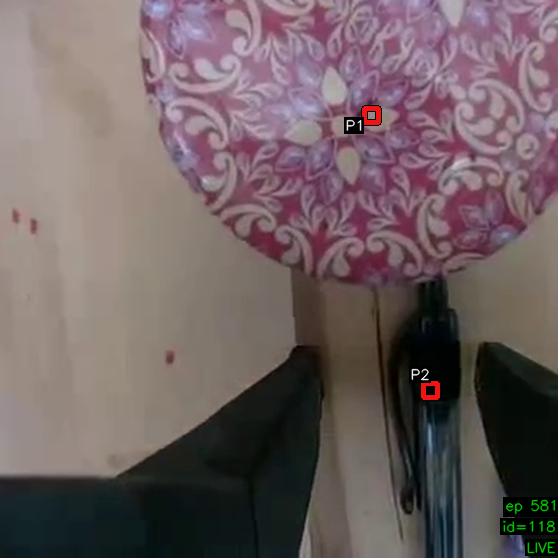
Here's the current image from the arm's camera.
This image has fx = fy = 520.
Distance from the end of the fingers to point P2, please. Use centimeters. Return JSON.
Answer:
{"estimate_cm": 0.9}
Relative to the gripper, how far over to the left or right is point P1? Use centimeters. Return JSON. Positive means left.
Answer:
{"left_cm": 0.8}
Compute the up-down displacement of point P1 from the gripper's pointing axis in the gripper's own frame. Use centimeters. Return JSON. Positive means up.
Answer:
{"up_cm": 5.2}
